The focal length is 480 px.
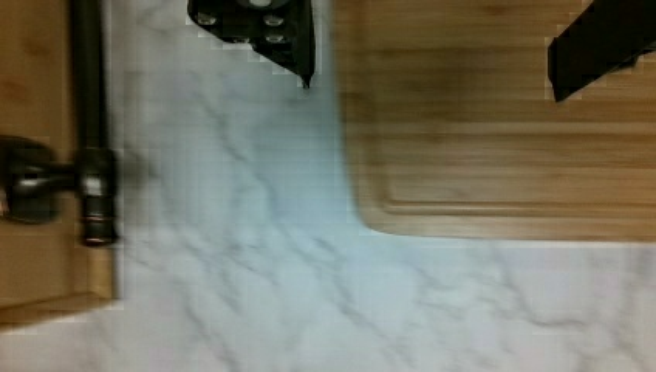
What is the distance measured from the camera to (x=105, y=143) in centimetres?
28.7

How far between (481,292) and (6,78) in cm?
33.3

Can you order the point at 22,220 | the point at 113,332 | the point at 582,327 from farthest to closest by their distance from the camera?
the point at 113,332 → the point at 582,327 → the point at 22,220

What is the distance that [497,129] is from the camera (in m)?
0.323

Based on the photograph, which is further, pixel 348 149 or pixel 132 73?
pixel 132 73

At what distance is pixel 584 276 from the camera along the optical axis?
1.052 feet

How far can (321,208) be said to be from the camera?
0.352 meters

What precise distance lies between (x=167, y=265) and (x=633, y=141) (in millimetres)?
339

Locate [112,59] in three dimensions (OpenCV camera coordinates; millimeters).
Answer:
(-179, -97, 385)

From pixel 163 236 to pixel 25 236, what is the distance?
0.097 m

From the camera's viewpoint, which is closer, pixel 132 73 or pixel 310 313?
pixel 310 313

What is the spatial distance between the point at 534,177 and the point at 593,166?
3.7 centimetres

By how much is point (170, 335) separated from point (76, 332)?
0.256 ft

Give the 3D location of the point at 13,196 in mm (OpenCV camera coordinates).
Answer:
(-185, 9, 274)

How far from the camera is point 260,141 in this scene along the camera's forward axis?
36.3 cm

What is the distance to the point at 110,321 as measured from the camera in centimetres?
37.0

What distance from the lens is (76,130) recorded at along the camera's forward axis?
287 mm

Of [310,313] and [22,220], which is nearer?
[22,220]

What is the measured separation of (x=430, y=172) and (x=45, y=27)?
0.923 feet

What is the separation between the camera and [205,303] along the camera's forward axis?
36.0 centimetres

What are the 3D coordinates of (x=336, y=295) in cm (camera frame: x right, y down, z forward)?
(0.1, 8.3, 34.5)

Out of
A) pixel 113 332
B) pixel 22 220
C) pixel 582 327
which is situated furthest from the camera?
pixel 113 332

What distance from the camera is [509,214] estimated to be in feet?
1.046
